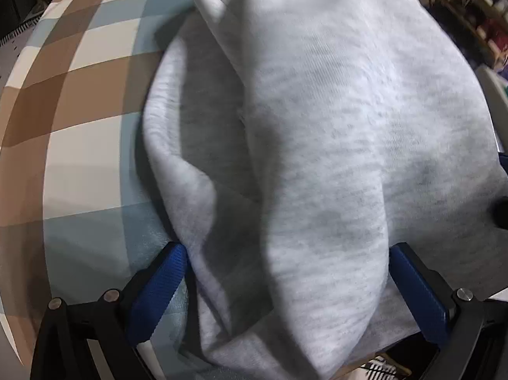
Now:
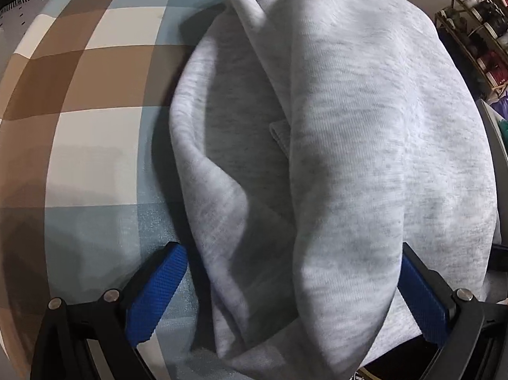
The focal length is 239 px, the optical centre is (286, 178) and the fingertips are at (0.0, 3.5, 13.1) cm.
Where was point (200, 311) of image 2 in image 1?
[190, 305]
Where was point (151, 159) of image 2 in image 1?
[134, 164]
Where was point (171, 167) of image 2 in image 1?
[148, 168]
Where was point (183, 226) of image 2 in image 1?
[167, 223]
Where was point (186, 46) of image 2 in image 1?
[161, 51]
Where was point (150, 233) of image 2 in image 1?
[138, 233]
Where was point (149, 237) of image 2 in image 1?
[138, 237]
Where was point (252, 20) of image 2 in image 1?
[212, 12]
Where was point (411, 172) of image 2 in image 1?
[389, 136]
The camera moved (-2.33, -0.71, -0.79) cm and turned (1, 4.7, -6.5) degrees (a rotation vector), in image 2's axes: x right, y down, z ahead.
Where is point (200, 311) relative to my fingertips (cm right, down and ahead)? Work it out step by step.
In image 1: (190, 305)
Lens distortion: too large to triangulate
Depth by eye ≈ 11.6 cm
Right of the camera ≈ -4.9 cm
Down from the camera ≈ 7.7 cm
Offset = (right, down, depth) - fingertips = (-4.9, 7.7, 11.6) - (0.0, 3.5, 13.1) = (-4.9, 4.2, -1.5) cm
Between the fingers? no
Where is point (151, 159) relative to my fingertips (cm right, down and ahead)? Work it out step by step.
In image 1: (134, 164)
Lens distortion: too large to triangulate
Depth by eye ≈ 12.6 cm
Right of the camera ≈ -8.1 cm
Down from the camera ≈ -1.1 cm
Offset = (right, down, depth) - fingertips = (-8.1, -1.1, 12.6) - (0.0, 3.5, 13.1) = (-8.1, -4.6, -0.5) cm
Between the fingers? no
